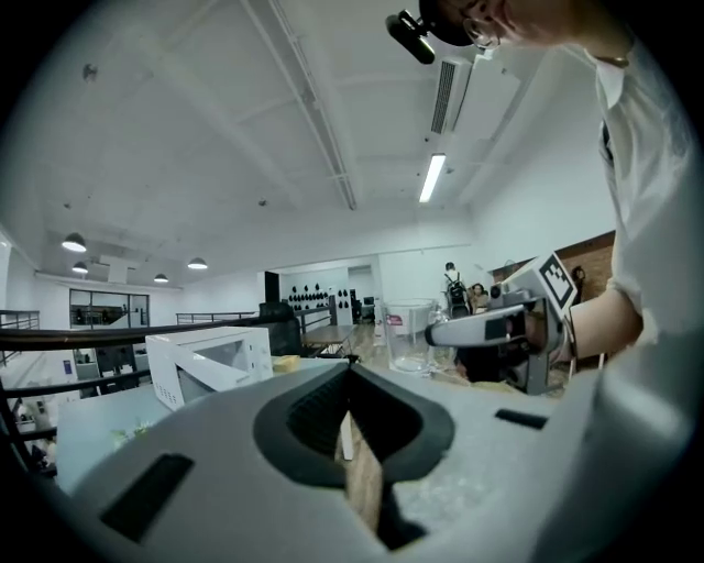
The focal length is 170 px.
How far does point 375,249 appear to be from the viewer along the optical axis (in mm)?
3757

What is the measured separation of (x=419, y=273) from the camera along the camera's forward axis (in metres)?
3.616

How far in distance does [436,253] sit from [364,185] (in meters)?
2.201

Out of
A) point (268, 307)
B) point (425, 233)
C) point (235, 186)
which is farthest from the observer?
point (425, 233)

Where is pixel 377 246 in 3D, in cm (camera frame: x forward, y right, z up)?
(375.1, 60.1, 78.2)

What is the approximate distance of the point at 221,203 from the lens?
120.64 inches

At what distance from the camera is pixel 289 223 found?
4.095 meters

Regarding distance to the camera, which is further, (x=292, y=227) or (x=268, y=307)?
(x=292, y=227)

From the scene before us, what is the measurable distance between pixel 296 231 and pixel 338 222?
3.675ft

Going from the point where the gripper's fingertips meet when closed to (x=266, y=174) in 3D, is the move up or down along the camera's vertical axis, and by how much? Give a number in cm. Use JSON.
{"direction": "up", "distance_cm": 196.5}

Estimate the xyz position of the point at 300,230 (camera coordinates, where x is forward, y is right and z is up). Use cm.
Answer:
(405.8, -130.9, 129.5)

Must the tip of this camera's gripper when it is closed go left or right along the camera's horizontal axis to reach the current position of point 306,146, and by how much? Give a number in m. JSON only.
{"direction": "left", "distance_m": 0.732}

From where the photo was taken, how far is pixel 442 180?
2.819 metres

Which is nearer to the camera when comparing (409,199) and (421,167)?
(421,167)

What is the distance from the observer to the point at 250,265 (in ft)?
14.083

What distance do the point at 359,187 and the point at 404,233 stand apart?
144.7cm

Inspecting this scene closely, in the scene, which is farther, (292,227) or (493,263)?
(292,227)

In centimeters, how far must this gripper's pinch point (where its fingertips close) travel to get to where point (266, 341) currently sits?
72.7

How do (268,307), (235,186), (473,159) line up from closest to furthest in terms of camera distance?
(268,307) → (473,159) → (235,186)

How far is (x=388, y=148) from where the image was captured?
2229mm

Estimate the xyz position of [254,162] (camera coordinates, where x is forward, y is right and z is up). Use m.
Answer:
(2.173, -1.614, 1.975)

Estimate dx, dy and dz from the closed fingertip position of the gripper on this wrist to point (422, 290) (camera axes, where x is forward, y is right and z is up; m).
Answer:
(3.480, 1.609, -0.180)

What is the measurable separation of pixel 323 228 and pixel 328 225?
12.3 centimetres

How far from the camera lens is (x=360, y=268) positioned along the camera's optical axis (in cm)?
550.1

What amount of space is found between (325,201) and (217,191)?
2.456 m

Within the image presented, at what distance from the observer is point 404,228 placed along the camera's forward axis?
3669 mm

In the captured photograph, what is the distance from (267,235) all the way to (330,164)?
271.7 cm
